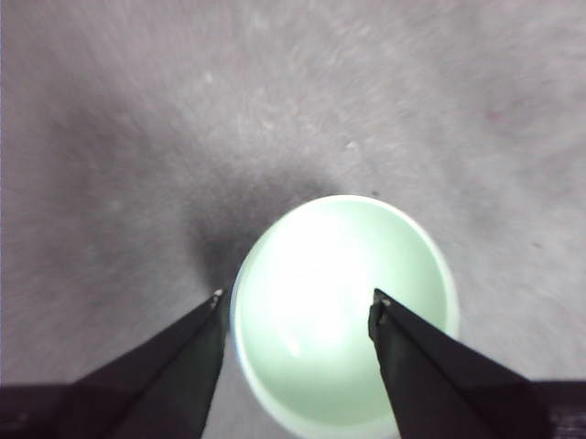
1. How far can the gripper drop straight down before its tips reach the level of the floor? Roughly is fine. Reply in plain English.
The tips are 182 mm up.
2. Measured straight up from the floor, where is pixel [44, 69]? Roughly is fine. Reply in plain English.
Its height is 0 mm.
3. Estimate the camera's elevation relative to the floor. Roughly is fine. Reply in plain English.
It's 312 mm up.
